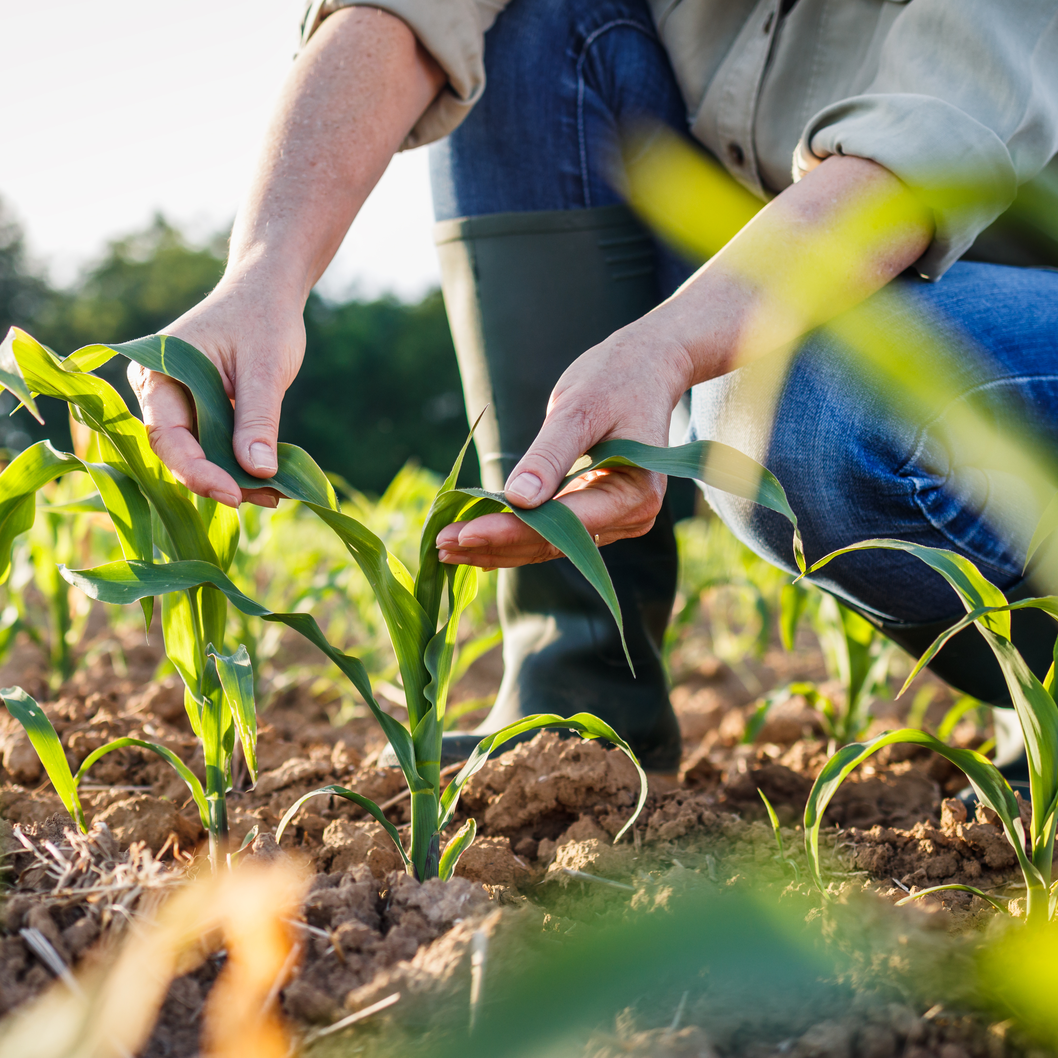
Operator: Is the green rubber boot at (518, 373)'s width bigger than 11 inches?
Robot: nope
Operator: If you measured the green rubber boot at (518, 373) with a tape, what would you get along its longest side? Tell me briefly.
Robot: Roughly 16.0 inches at its longest.
